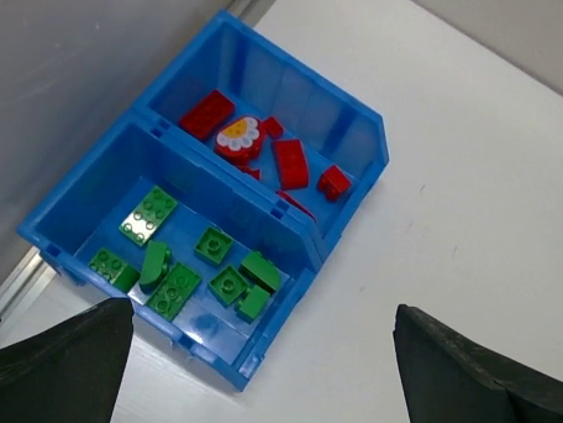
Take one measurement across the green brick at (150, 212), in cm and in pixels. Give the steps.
Physical span ≈ 6.2 cm
Edge pixels: (128, 238), (166, 194)
Span in pixels = sqrt((166 - 128)^2 + (238 - 194)^2) = 58 px
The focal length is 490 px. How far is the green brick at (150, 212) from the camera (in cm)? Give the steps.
Depth = focal length * physical span / span in pixels = 490 * 6.2 / 58 = 52.4 cm
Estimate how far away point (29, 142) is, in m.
0.434
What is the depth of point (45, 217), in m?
0.407
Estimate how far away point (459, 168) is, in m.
0.632
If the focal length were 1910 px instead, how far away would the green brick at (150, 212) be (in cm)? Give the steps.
Depth = focal length * physical span / span in pixels = 1910 * 6.2 / 58 = 204.2 cm
